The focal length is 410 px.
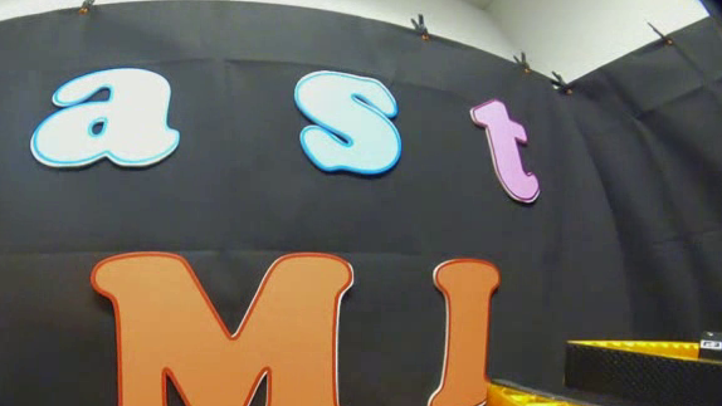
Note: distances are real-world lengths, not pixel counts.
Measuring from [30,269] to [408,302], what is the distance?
0.49 metres

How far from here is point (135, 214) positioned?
421mm

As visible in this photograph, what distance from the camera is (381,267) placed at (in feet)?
1.75

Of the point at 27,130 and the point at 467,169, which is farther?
the point at 467,169

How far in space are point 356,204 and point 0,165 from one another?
485 millimetres

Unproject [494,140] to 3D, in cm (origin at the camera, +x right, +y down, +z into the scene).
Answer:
(23.5, -13.3, 67.0)

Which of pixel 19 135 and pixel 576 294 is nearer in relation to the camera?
pixel 19 135

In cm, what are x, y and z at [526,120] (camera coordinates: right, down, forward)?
(31.5, -19.1, 70.2)

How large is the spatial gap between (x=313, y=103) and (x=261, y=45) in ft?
0.48

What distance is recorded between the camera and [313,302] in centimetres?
48.3

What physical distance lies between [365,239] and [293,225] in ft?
0.33

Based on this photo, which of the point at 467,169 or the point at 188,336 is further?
the point at 467,169

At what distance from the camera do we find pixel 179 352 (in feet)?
1.29

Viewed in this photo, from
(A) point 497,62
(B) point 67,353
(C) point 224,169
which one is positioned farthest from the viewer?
(A) point 497,62

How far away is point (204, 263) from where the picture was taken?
438mm

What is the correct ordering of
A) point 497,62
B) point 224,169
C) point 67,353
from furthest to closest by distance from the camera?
point 497,62 > point 224,169 > point 67,353

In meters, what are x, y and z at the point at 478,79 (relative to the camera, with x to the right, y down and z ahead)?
(0.242, -0.283, 0.742)

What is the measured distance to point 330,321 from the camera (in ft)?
1.58

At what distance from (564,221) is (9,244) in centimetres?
83.3

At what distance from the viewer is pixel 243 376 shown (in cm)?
41.3

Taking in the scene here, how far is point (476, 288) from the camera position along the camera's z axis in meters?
0.55

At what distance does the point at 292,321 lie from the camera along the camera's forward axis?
1.518 feet

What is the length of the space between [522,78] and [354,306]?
627 millimetres
